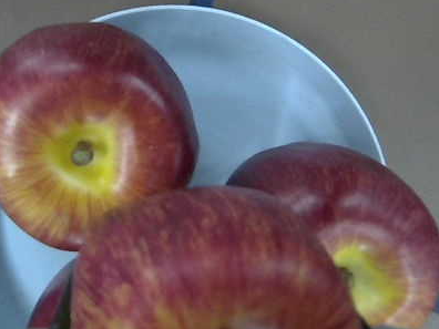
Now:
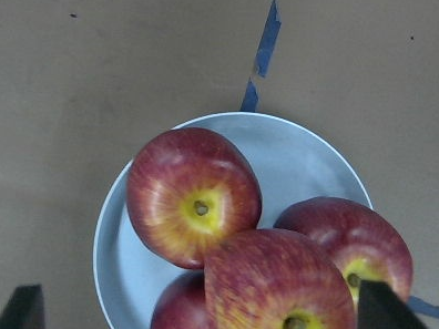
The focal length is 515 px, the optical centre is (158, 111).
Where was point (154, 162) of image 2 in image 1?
[3, 73]
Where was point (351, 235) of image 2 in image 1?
[342, 205]
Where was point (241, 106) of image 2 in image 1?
[188, 2]
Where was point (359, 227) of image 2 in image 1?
[356, 193]
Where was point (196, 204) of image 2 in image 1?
[78, 146]
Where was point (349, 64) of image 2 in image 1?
out of view
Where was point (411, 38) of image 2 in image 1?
out of view
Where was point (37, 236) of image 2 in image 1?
out of view
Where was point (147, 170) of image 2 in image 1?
out of view
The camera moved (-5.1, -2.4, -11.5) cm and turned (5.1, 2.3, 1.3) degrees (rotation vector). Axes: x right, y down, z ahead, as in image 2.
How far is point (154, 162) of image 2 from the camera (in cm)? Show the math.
Same point in image 1: (3, 73)
Lens distortion: small
Corrected for the turn = (3, 73) rotated by (-5.1, -2.3, -1.3) degrees = (-20, 123)
Shift in x = -20 - 154 = -174 px
Pixels from centre = -20 - 158 = -178 px
Depth = (focal length × move right - pixels from centre × move ahead) / shift = (515 × (-5.1) - (-178) × (-11.5)) / (-174) = (-2626.5 - 2047) / (-174) = -4673.5 / (-174) = 26.9 cm
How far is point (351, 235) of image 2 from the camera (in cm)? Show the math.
Same point in image 1: (342, 205)
Lens distortion: small
Corrected for the turn = (342, 205) rotated by (-5.1, -2.3, -1.3) degrees = (325, 248)
Shift in x = 325 - 351 = -26 px
Pixels from centre = 325 - 158 = 167 px
Depth = (focal length × move right - pixels from centre × move ahead) / shift = (515 × (-5.1) - 167 × (-11.5)) / (-26) = (-2626.5 - (-1920.5)) / (-26) = -706 / (-26) = 27.2 cm
